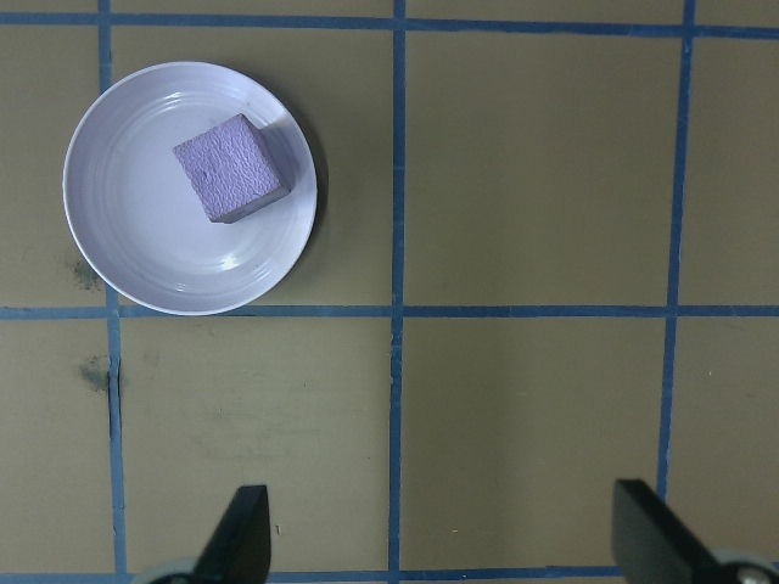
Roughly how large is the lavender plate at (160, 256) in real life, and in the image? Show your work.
True size ~ 19.8 cm
Edges: (62, 188), (317, 188)
Apparent size = 317 - 62 = 255 px
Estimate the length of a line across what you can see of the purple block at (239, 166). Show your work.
True size ~ 6.0 cm
Edges: (194, 189), (268, 152)
Apparent size = sqrt((268 - 194)**2 + (189 - 152)**2) = 83 px
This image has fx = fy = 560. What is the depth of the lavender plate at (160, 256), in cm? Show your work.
Depth = focal length * true size / apparent size = 560 * 19.8 / 255 = 43.5 cm
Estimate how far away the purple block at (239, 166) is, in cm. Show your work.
Depth = focal length * true size / apparent size = 560 * 6.0 / 83 = 40.5 cm
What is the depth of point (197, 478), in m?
0.489
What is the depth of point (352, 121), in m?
0.469
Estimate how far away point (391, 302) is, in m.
0.482
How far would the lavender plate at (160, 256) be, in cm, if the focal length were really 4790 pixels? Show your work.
Depth = focal length * true size / apparent size = 4790 * 19.8 / 255 = 371.9 cm
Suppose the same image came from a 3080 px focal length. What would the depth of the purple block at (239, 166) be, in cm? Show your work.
Depth = focal length * true size / apparent size = 3080 * 6.0 / 83 = 222.7 cm
